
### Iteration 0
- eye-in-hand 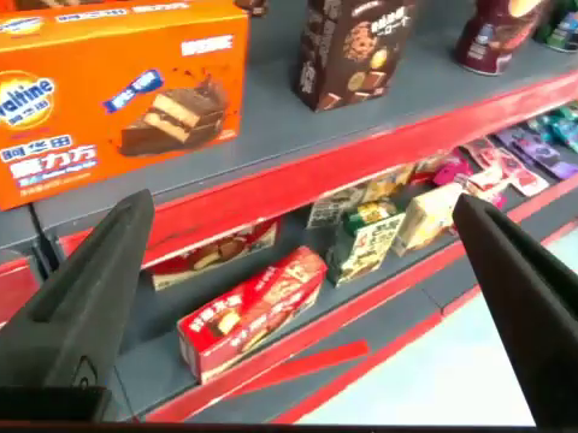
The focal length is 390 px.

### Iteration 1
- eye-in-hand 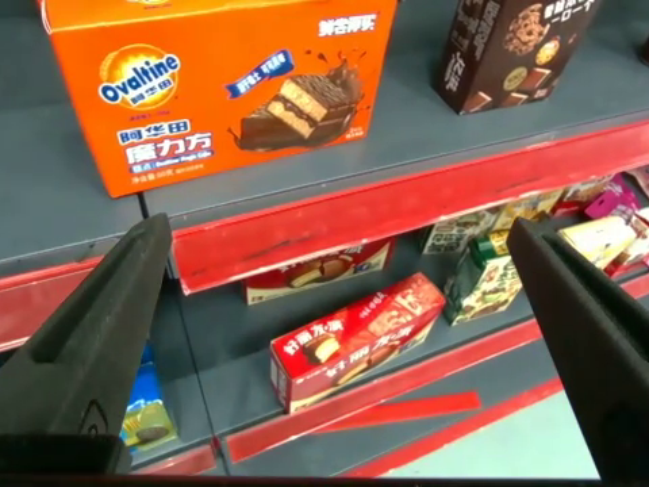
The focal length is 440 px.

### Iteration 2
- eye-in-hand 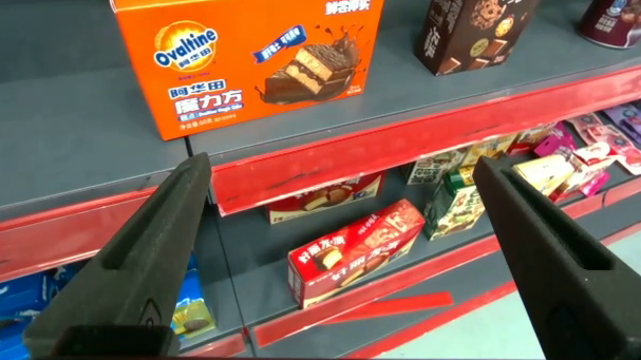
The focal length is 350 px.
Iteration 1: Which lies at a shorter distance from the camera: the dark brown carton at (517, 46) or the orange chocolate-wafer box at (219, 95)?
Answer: The orange chocolate-wafer box
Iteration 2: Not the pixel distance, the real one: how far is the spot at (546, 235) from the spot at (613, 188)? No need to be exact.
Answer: Around 0.84 m

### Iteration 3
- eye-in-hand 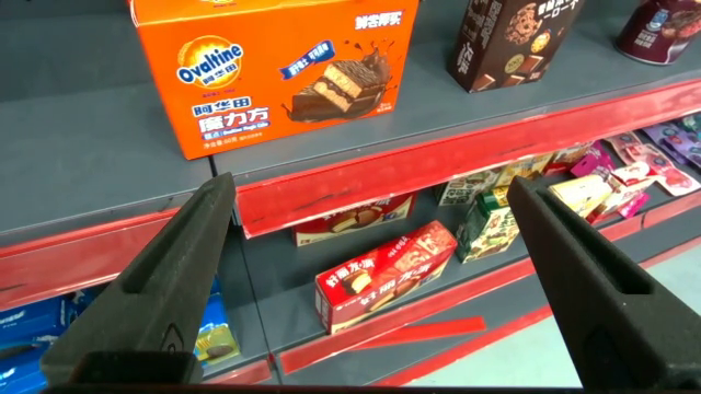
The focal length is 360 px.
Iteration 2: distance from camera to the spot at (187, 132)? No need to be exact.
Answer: Around 0.25 m
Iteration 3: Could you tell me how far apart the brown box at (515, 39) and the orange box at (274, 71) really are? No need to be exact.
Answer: Around 0.21 m
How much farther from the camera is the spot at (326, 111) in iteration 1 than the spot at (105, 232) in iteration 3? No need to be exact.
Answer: 0.05 m
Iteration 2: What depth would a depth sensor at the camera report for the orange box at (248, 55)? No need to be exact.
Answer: Around 0.23 m
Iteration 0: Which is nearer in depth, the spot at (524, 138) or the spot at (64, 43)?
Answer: The spot at (64, 43)
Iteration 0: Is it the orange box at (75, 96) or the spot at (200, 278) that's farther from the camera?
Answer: The spot at (200, 278)
